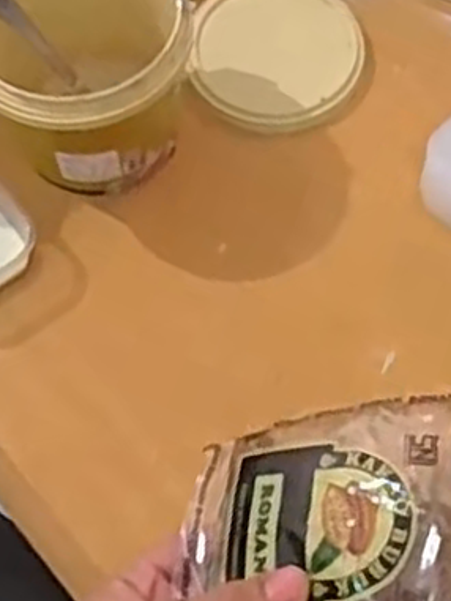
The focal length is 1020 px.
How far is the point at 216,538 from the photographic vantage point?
38.8 cm

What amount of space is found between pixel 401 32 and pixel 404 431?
16.57 inches

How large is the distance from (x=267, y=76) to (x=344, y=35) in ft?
0.200

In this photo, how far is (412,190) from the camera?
2.165 feet

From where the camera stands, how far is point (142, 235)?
0.658 metres

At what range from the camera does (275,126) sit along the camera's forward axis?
2.236 feet

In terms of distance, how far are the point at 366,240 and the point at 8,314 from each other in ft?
0.751

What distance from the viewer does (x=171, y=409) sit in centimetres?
61.6

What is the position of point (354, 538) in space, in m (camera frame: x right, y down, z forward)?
(0.043, 0.079, 0.350)

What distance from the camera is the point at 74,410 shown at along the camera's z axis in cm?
61.7

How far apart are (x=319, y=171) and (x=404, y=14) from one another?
0.142 m

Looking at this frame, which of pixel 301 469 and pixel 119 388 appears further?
pixel 119 388

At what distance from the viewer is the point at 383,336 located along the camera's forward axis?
0.623m

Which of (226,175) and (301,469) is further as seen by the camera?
(226,175)

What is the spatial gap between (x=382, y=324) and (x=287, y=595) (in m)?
0.300

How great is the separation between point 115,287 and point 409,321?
0.184m

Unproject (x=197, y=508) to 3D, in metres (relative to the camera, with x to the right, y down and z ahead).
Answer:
(-0.010, 0.078, 0.396)

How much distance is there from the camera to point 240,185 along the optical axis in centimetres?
67.2

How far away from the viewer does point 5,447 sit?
0.610 metres

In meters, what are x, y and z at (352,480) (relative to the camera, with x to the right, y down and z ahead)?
(0.044, 0.062, 0.361)
